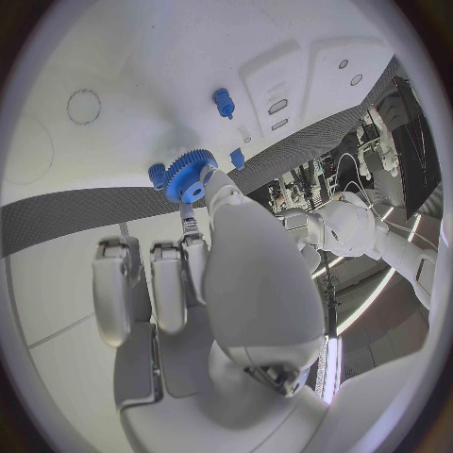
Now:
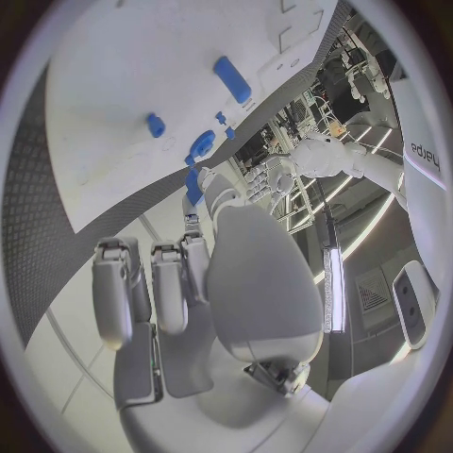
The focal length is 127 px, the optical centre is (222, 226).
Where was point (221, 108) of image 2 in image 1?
[234, 80]
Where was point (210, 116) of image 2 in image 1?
[208, 88]
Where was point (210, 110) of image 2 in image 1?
[209, 67]
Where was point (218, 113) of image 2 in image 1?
[226, 91]
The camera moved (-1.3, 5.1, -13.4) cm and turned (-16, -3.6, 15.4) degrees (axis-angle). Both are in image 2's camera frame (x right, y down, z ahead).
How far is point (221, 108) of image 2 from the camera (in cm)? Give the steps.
Same point in image 1: (234, 80)
Lens distortion: too large to triangulate
Estimated depth ≈ 18.2 cm
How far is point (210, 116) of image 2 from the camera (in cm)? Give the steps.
Same point in image 1: (208, 88)
Lens distortion: too large to triangulate
Estimated depth ≈ 18.6 cm
